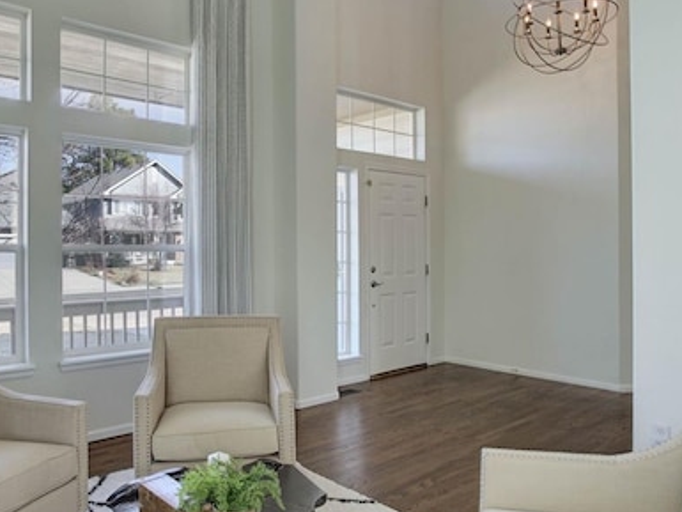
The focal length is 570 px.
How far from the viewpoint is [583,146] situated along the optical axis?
548cm

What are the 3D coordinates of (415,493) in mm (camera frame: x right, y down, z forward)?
(380, 1243, 3022)

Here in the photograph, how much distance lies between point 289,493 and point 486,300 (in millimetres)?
4553

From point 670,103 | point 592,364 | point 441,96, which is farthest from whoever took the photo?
point 441,96

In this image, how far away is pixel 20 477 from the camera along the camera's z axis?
2.02 meters

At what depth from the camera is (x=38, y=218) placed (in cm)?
348

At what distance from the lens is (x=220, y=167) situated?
4.29 m

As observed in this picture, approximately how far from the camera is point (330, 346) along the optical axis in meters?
4.91

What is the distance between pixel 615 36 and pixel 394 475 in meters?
4.33

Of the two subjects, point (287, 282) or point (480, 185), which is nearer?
point (287, 282)

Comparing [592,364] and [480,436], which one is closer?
[480,436]

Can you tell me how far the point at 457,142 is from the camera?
640 cm

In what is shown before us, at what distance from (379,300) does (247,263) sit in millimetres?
1799

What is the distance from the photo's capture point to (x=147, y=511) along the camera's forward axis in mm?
1653

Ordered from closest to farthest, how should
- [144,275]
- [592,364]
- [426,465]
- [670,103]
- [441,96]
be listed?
[670,103], [426,465], [144,275], [592,364], [441,96]

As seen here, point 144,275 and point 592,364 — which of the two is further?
point 592,364

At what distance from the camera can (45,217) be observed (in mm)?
3510

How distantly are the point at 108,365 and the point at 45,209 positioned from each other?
1151 mm

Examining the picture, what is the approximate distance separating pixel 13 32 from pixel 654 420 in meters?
4.19

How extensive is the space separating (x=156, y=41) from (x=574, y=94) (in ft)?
12.5

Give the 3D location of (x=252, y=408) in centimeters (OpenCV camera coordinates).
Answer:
(-47, 80, 296)

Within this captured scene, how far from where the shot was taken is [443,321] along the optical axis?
649cm

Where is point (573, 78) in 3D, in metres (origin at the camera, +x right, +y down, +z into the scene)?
(2.14, -1.65, 5.52)
